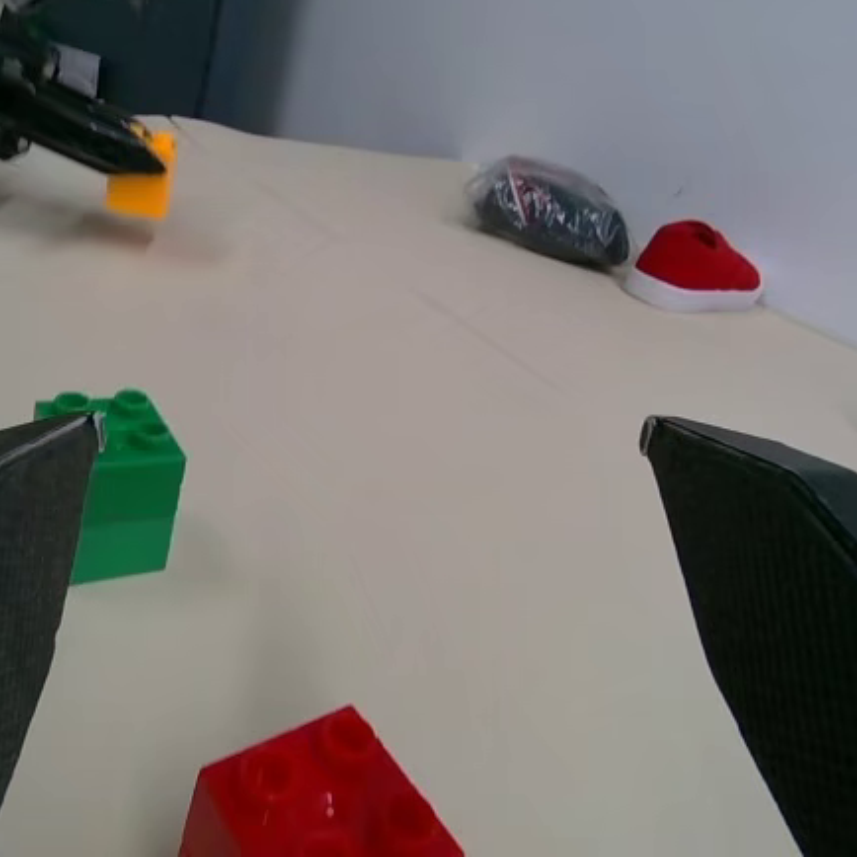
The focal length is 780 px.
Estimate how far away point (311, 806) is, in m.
0.118
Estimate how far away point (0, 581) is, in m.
0.071
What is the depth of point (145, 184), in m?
0.404
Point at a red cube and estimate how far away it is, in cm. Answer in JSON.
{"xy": [318, 802], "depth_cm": 11.9}
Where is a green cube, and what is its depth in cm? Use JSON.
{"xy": [117, 488], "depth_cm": 18.8}
